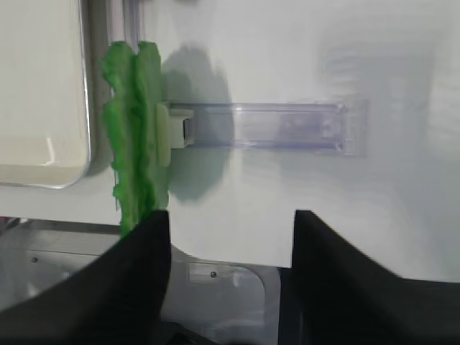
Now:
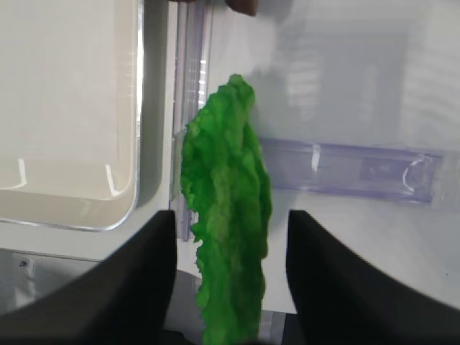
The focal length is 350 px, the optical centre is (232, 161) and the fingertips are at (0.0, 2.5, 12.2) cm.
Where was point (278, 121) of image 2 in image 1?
[206, 87]
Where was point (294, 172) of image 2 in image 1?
[224, 131]
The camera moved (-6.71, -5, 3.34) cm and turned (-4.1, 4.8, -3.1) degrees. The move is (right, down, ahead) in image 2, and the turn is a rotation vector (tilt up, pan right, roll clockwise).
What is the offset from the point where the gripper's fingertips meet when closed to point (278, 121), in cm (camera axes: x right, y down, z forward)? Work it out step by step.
In image 1: (206, 87)
Lens distortion: small
Corrected for the turn = (206, 87) rotated by (4.1, -4.8, 3.1) degrees = (180, 57)
Parallax in x = 180 - 278 = -98 px
Pixels from centre = 180 - 232 = -52 px
Depth = (focal length * move right - pixels from centre * move ahead) / parallax = (350 * (-6.71) - (-52) * 3.34) / (-98) = (-2348.5 - (-173.68)) / (-98) = -2174.82 / (-98) = 22.2 cm
Right of the camera = (x - centre x) * depth / focal length = (278 - 232) * 22.2 / 350 = 2.9 cm
Down from the camera = (y - centre y) * depth / focal length = (121 - 161) * 22.2 / 350 = -2.5 cm
From the fingertips = (right, down, depth) - fingertips = (2.9, -2.5, 22.2) - (0.0, 2.5, 12.2) = (2.9, -5.0, 10.0) cm
Between the fingers? no
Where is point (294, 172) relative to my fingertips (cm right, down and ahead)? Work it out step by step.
In image 1: (224, 131)
Lens distortion: small
Corrected for the turn = (224, 131) rotated by (4.1, -4.8, 3.1) degrees = (197, 104)
Parallax in x = 197 - 294 = -97 px
Pixels from centre = 197 - 232 = -35 px
Depth = (focal length * move right - pixels from centre * move ahead) / parallax = (350 * (-6.71) - (-35) * 3.34) / (-97) = (-2348.5 - (-116.9)) / (-97) = -2231.6 / (-97) = 23.0 cm
Right of the camera = (x - centre x) * depth / focal length = (294 - 232) * 23.0 / 350 = 4.1 cm
Down from the camera = (y - centre y) * depth / focal length = (172 - 161) * 23.0 / 350 = 0.7 cm
From the fingertips = (right, down, depth) - fingertips = (4.1, 0.7, 23.0) - (0.0, 2.5, 12.2) = (4.1, -1.8, 10.8) cm
Between the fingers? no
